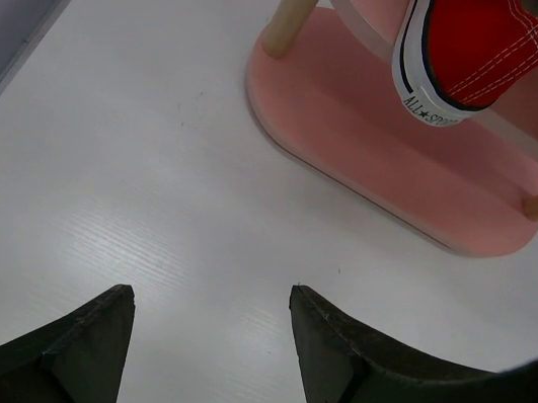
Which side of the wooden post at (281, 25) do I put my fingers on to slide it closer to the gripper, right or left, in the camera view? Right
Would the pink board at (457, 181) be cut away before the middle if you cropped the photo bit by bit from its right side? Yes
